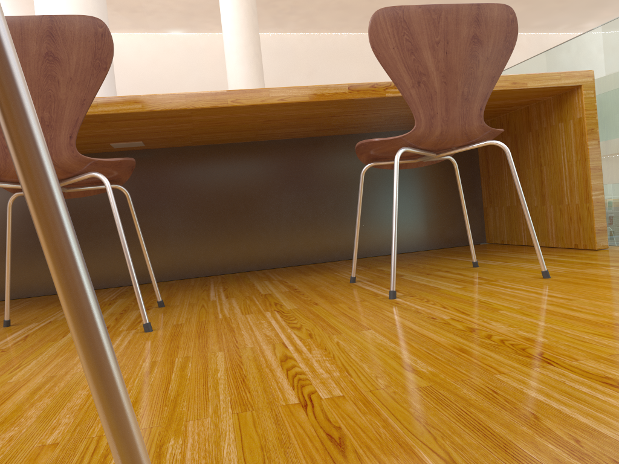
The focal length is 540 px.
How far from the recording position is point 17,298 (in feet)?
7.04

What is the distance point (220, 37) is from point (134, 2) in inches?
58.1

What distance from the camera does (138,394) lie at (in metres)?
0.72

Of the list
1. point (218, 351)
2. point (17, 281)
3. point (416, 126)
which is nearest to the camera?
point (218, 351)

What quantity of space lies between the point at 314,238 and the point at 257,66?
4293 millimetres

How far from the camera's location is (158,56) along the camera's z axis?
759cm

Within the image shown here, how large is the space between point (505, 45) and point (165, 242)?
1.51 m

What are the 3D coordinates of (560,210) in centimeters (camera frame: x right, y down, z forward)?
(92, -8, 198)

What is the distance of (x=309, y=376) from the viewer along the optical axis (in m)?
0.73

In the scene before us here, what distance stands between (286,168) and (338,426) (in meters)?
1.86

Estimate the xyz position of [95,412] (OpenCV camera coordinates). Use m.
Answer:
(-0.27, 0.23, 0.67)

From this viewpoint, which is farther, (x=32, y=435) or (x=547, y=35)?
(x=547, y=35)

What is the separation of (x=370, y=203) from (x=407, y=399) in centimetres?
185

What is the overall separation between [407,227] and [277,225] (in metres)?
0.60

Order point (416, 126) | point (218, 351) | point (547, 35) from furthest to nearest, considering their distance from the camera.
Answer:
point (547, 35), point (416, 126), point (218, 351)

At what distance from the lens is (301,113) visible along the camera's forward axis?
70.5 inches

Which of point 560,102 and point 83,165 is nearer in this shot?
point 83,165

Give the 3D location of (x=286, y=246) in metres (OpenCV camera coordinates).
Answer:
(-0.10, 0.06, 2.35)

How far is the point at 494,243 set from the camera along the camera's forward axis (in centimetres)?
247

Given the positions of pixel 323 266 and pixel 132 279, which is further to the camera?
pixel 323 266

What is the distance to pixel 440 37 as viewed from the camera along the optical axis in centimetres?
129

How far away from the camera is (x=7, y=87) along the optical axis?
0.59 ft

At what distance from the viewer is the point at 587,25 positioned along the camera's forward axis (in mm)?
8489
